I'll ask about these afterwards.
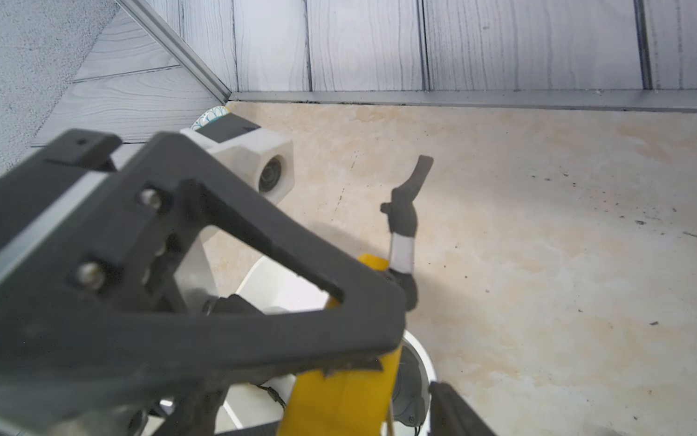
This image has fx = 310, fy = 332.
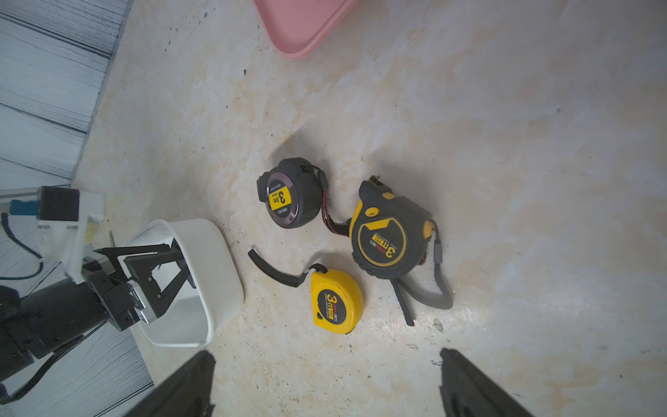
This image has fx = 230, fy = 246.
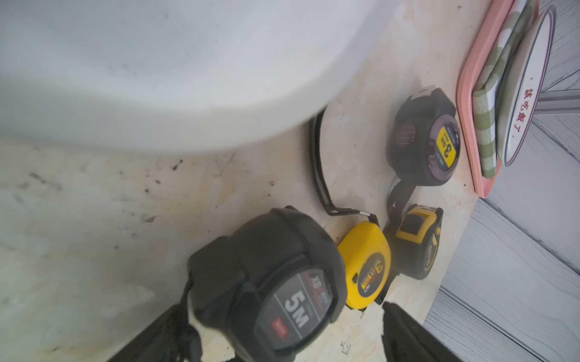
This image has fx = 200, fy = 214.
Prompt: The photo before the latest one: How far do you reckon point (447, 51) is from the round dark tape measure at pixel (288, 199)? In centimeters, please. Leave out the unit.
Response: 15.9

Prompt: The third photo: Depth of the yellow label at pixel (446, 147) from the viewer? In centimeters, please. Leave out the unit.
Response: 15.9

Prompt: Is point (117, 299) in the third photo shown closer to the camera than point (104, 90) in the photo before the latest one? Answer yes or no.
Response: Yes

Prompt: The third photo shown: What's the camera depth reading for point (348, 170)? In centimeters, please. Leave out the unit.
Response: 15.0

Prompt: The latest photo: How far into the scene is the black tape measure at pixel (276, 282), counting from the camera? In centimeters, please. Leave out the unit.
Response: 7.8

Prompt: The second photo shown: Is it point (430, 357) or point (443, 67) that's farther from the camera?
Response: point (430, 357)

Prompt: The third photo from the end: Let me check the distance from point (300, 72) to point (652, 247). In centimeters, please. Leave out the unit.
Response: 52.0

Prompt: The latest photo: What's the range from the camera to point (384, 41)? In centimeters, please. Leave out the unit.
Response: 14.0

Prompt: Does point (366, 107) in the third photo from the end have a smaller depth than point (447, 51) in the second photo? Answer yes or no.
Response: No

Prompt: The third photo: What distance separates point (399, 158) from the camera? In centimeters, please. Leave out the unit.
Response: 16.5

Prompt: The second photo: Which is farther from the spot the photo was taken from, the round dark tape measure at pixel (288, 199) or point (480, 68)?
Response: round dark tape measure at pixel (288, 199)

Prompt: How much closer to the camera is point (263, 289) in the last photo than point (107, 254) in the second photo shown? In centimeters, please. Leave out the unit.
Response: 17.8

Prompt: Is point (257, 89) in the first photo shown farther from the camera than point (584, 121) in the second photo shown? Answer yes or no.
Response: Yes

